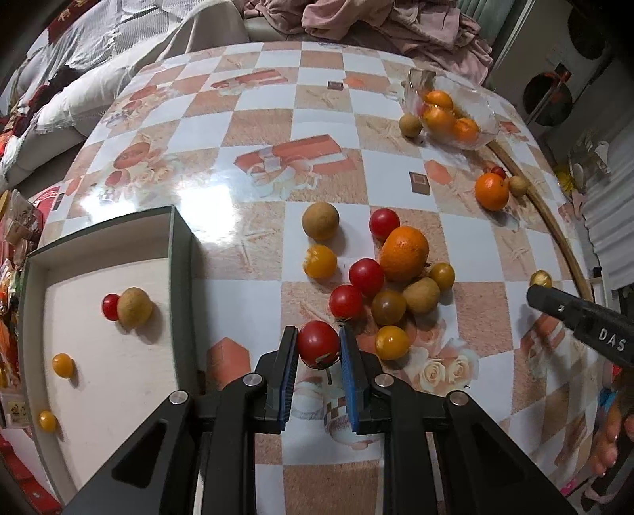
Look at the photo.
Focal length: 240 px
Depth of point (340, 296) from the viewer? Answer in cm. Around 14.5 centimeters
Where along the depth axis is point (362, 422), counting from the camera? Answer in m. Around 0.063 meters
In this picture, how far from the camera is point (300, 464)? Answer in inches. Around 4.9 inches
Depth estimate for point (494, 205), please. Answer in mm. Around 188 millimeters
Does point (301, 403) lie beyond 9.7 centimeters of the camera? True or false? True
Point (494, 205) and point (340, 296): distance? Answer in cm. Around 18.2 centimeters
